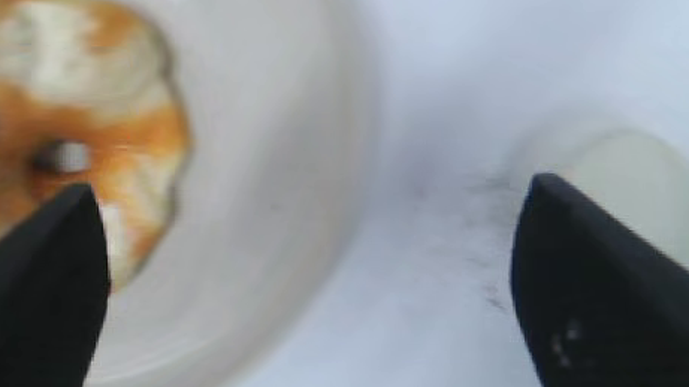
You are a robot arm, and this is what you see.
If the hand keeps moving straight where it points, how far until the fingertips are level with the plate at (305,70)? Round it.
11 cm along the approach axis.
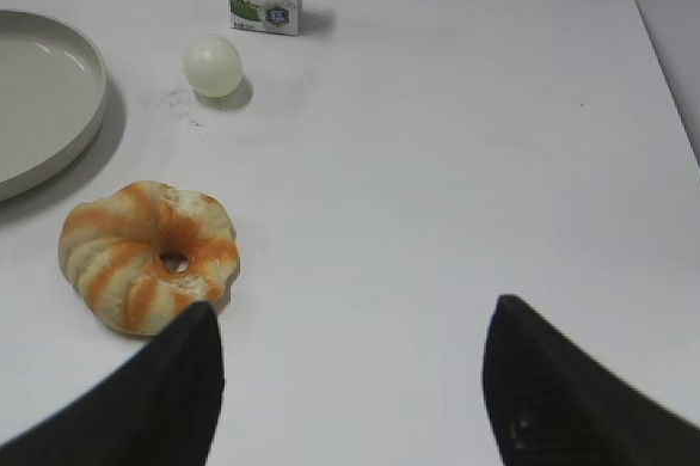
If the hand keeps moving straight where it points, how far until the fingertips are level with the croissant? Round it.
21 cm along the approach axis.
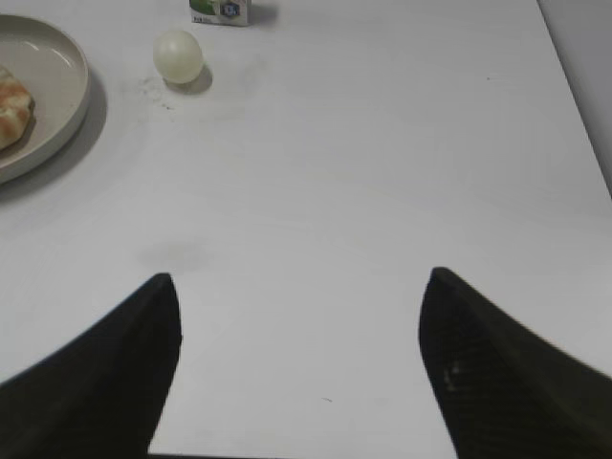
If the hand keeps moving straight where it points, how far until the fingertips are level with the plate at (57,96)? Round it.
33 cm along the approach axis.
